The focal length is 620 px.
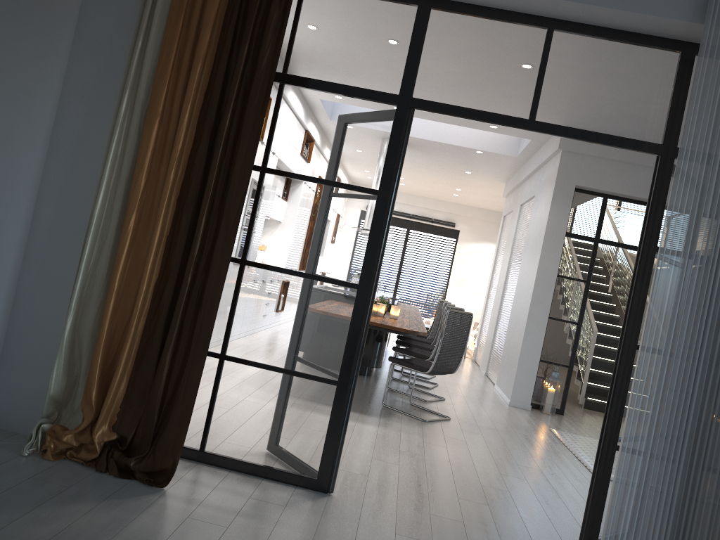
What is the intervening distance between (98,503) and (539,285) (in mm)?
5753

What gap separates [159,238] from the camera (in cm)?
306

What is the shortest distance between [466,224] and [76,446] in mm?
13471

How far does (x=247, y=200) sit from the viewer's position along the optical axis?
3.39 m

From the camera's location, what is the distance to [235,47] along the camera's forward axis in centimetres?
314

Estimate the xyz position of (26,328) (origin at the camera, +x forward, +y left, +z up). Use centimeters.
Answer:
(323, 173, -39)

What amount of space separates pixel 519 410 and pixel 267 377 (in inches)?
181

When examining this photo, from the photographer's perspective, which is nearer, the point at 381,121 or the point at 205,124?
the point at 205,124

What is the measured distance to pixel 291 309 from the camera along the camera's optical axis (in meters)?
3.34

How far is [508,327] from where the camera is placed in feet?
27.9

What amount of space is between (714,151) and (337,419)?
2276 mm

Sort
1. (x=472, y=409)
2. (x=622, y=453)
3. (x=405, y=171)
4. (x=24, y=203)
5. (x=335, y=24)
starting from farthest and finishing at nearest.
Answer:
(x=405, y=171), (x=472, y=409), (x=335, y=24), (x=24, y=203), (x=622, y=453)

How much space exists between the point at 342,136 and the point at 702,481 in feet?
7.95

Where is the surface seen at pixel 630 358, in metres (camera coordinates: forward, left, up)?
(3.19, -1.38, -0.53)

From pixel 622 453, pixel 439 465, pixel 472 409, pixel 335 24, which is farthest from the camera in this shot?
pixel 472 409

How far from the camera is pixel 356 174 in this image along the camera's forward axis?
3348mm

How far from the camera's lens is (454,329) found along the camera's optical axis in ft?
18.5

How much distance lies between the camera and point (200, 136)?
3098 millimetres

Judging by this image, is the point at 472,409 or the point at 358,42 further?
the point at 472,409

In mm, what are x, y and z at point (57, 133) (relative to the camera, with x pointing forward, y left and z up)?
(3258, 1582, 629)

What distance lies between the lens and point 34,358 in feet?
10.5

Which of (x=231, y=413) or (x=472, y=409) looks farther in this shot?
(x=472, y=409)

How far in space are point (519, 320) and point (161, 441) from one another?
569cm
